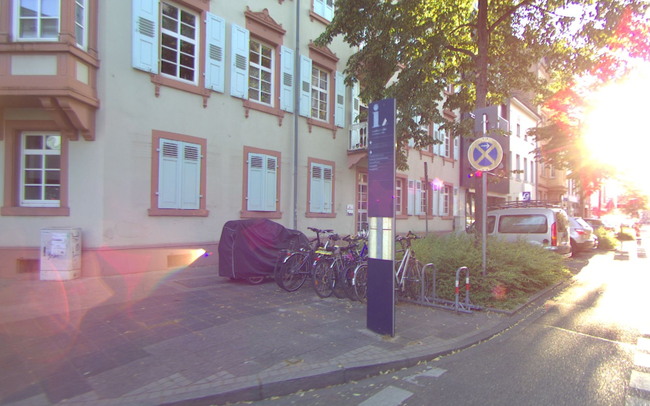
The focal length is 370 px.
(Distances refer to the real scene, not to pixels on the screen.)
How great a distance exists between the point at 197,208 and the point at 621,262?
13301mm

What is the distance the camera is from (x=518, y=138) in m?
30.0

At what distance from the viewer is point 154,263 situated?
8712mm

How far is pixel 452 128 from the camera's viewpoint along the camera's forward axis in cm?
1129

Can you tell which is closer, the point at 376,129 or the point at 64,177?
the point at 376,129

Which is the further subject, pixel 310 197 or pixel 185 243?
pixel 310 197

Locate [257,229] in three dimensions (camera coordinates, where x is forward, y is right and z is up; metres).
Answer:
(7.63, -1.40, -0.52)

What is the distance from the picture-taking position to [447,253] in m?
7.09

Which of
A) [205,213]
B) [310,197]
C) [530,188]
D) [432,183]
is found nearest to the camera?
[205,213]

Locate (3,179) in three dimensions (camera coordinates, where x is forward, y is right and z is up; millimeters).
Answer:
(8117, -6878, 488)

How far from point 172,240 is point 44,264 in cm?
245

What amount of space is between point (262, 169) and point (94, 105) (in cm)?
434

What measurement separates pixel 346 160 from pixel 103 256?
8467 mm

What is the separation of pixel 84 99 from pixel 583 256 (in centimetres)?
1584

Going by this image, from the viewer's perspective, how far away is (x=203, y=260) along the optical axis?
959 cm

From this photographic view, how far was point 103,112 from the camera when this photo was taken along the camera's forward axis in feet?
26.4

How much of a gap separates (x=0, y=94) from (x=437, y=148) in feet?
56.0

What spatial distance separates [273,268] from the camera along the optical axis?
22.8 ft

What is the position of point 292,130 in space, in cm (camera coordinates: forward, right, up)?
(1187, -104, 224)

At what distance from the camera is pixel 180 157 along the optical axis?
9191 millimetres

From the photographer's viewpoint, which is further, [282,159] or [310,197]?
[310,197]

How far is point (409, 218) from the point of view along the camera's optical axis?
17.2m

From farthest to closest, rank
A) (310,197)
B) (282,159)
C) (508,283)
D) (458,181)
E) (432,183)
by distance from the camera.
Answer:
(458,181) > (432,183) > (310,197) > (282,159) > (508,283)
